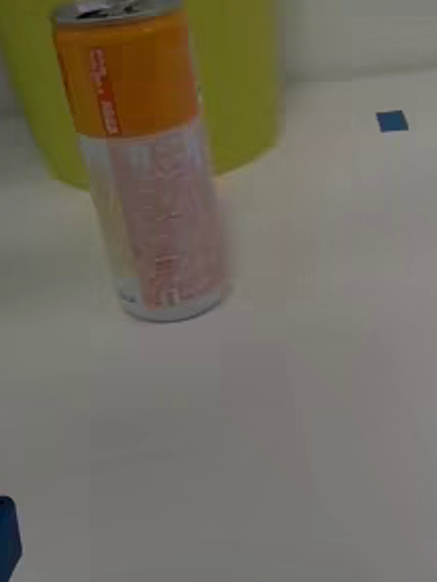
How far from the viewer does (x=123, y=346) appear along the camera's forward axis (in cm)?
35.1

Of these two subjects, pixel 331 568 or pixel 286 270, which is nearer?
pixel 331 568

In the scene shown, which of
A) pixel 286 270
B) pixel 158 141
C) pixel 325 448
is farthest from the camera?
pixel 286 270

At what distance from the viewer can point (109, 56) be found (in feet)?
0.968

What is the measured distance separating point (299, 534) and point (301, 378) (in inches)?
3.03

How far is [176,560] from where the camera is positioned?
0.249 meters

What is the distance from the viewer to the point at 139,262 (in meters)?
0.343

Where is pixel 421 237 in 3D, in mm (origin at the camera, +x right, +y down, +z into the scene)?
(102, -27, 392)

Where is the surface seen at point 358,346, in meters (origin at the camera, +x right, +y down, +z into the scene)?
(0.058, 0.023, 0.325)

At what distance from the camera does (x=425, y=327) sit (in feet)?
1.078

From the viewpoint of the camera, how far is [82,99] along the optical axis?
1.012ft

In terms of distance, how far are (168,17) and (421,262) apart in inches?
6.41

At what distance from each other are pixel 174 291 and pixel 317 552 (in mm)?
141

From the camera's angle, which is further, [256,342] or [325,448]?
[256,342]

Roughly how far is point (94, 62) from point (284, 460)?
6.23 inches

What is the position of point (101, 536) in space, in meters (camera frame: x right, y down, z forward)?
(-0.037, 0.078, 0.263)

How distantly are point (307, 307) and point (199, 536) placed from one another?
0.130m

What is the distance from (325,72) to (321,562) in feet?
1.503

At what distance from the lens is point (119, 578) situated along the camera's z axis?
24.7 centimetres

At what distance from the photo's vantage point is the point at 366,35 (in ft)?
1.967

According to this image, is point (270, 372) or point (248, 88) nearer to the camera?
point (270, 372)

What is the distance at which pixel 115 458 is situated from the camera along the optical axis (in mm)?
293

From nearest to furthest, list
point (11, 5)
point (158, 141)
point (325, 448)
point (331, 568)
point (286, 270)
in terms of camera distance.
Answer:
1. point (331, 568)
2. point (325, 448)
3. point (158, 141)
4. point (286, 270)
5. point (11, 5)
